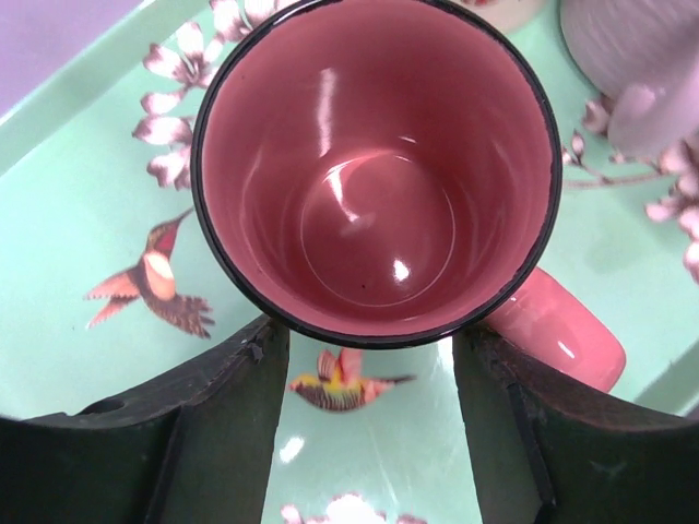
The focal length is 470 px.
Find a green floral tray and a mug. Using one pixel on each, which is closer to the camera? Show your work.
Green floral tray: at (58, 201), depth ≈ 23.0 cm
Mug: at (376, 158), depth ≈ 14.8 cm
Depths: 14.8 < 23.0
Closer: mug
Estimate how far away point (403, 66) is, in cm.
12.0
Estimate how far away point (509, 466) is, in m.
0.086
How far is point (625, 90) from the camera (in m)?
0.212
